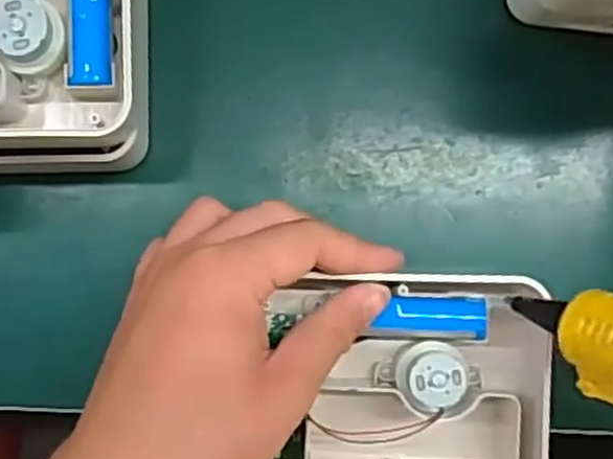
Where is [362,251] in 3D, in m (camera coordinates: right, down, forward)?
(0.022, 0.010, 0.326)

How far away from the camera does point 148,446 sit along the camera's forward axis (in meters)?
0.27

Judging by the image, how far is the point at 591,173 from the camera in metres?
0.38

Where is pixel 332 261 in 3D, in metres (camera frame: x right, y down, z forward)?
(0.009, 0.014, 0.318)

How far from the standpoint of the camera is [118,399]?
0.28 m

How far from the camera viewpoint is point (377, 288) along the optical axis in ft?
1.10

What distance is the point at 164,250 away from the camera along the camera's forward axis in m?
0.33

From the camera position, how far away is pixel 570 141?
379mm

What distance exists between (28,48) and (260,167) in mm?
127

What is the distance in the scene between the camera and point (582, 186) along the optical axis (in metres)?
0.38

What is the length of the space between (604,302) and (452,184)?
3.95 inches

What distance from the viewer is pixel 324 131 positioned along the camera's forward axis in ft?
1.25

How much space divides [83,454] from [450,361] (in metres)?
0.16

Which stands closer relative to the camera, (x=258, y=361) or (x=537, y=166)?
(x=258, y=361)

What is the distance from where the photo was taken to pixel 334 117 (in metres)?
0.38

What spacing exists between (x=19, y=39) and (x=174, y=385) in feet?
0.49

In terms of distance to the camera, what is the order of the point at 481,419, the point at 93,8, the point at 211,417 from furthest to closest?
the point at 481,419, the point at 93,8, the point at 211,417

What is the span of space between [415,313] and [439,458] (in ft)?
0.24

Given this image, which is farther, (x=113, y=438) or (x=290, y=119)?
(x=290, y=119)

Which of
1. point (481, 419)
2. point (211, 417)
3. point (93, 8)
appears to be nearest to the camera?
point (211, 417)

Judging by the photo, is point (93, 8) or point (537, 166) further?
point (537, 166)

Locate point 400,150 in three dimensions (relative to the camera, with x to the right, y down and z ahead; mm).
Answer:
(43, -37, 379)

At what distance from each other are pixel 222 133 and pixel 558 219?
0.532ft
